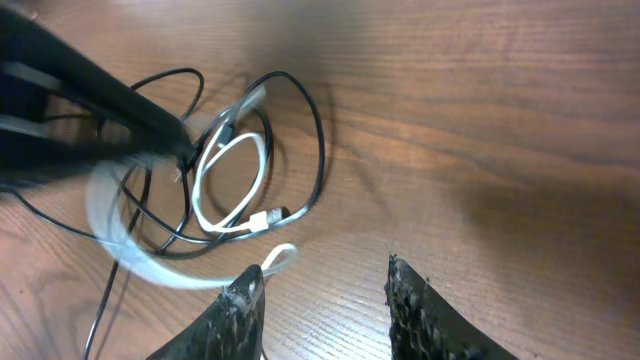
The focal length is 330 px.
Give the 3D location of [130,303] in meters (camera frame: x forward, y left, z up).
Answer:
(0.303, 0.176, -0.118)

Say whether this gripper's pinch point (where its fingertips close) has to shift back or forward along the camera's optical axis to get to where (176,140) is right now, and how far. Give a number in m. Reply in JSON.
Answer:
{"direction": "forward", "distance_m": 0.069}

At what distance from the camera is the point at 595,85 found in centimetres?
18.3

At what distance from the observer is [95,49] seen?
1.682 feet

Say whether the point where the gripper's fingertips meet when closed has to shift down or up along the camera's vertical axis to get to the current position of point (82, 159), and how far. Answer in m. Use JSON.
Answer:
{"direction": "up", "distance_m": 0.043}

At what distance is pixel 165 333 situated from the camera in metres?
0.27

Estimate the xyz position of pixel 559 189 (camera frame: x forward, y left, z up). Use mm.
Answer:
(176, -133, -6)

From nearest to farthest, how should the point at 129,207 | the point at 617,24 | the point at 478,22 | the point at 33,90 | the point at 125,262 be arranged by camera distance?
the point at 33,90, the point at 617,24, the point at 478,22, the point at 125,262, the point at 129,207

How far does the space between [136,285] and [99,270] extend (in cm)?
6.7

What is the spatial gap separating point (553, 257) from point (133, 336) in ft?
1.08

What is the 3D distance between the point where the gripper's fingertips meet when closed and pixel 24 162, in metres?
0.12

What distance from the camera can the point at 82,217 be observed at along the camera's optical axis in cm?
38.4

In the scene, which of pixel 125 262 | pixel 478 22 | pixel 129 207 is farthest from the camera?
pixel 129 207

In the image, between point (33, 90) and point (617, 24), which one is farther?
point (617, 24)

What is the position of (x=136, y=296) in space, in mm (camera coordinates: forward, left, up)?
(301, 169, -111)

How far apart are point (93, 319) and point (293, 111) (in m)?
0.29

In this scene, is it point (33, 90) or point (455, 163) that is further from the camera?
point (455, 163)

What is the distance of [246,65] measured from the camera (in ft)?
1.08

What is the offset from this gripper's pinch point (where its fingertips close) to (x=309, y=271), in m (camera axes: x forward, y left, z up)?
(0.134, 0.005, -0.031)

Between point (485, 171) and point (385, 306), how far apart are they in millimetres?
102

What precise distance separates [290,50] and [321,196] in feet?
0.49

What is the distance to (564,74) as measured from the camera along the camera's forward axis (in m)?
0.19

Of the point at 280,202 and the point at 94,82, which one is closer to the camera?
the point at 94,82

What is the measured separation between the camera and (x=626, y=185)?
16.3 centimetres

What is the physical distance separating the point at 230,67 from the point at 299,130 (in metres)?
0.13

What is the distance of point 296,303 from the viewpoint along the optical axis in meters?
0.23

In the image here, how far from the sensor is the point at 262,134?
0.29 metres
